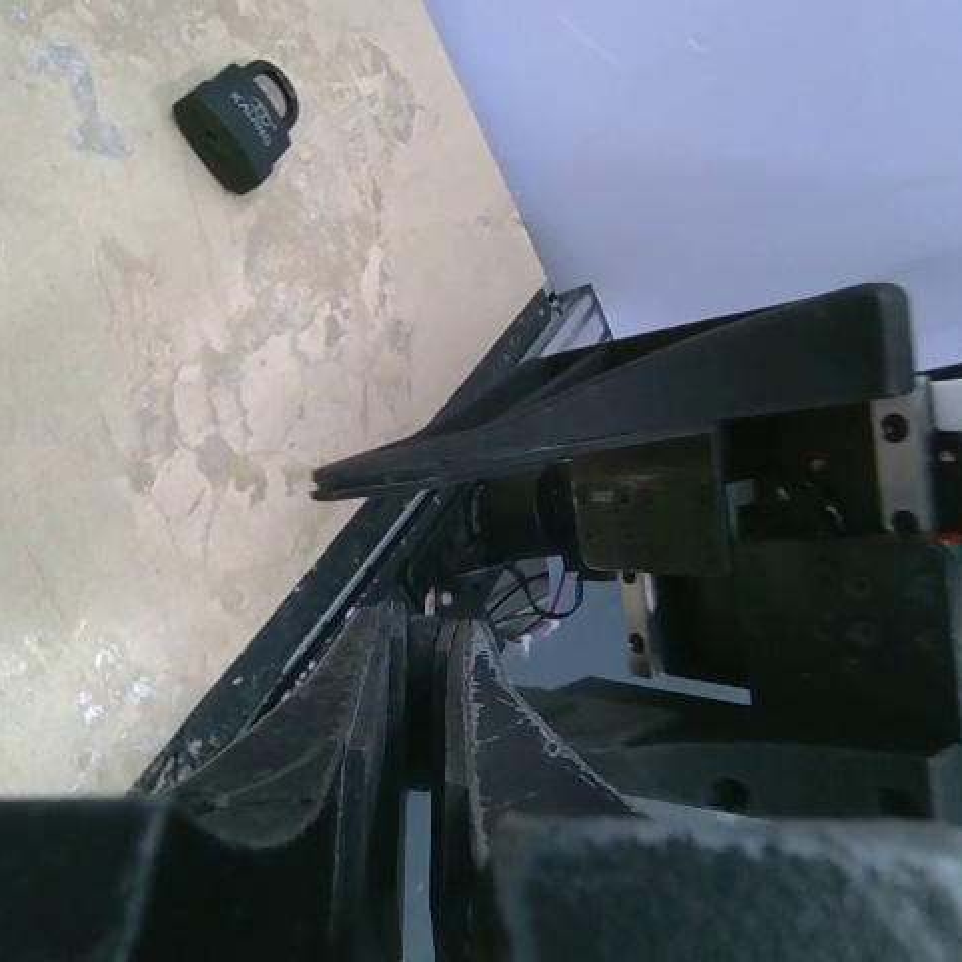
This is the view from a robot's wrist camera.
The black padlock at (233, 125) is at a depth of 0.459 metres.
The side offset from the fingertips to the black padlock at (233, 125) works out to 0.120 metres left.
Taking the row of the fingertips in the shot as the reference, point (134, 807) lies below it.
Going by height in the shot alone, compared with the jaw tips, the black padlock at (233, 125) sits higher.
